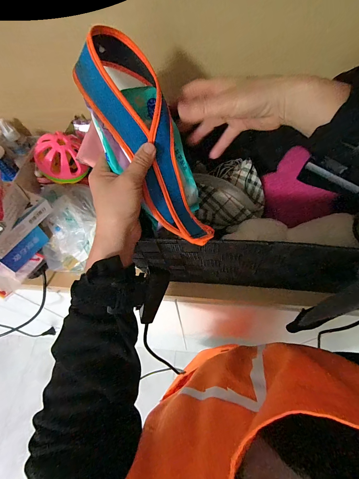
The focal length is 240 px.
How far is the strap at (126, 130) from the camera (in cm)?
28.9
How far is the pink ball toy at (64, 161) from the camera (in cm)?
45.7
